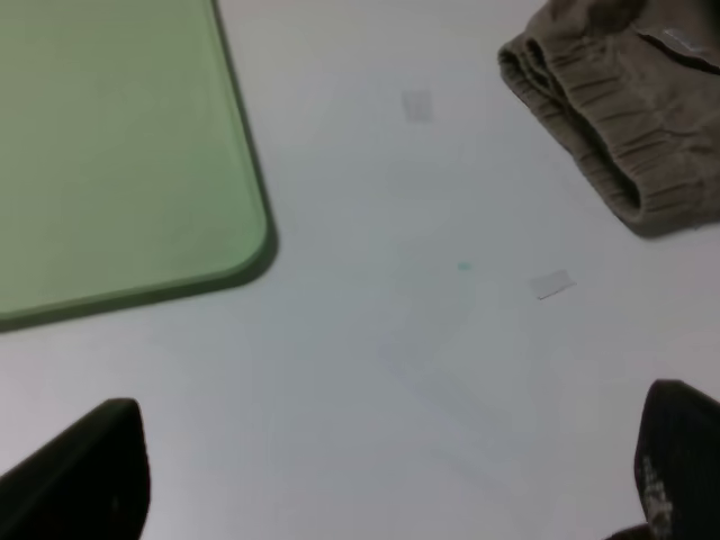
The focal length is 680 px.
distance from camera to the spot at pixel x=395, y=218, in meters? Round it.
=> 0.40 meters
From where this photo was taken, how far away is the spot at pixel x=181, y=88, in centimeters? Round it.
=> 42 centimeters
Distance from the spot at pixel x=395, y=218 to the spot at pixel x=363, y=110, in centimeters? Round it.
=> 8 centimeters
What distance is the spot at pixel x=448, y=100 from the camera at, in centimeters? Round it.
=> 45 centimeters
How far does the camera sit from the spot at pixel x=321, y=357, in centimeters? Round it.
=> 35 centimeters
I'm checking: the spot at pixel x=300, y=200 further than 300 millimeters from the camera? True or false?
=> true
